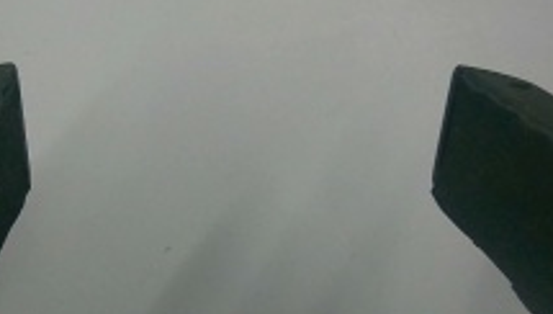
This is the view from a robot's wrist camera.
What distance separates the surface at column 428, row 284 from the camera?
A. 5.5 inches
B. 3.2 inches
A. 5.5 inches
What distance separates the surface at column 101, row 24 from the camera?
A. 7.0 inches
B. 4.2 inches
A. 7.0 inches
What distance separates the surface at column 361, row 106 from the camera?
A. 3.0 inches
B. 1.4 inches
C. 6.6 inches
C. 6.6 inches
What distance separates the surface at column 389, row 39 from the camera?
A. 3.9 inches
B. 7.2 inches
B. 7.2 inches
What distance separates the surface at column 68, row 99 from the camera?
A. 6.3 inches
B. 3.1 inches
A. 6.3 inches
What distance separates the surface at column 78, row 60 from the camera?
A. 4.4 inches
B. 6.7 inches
B. 6.7 inches
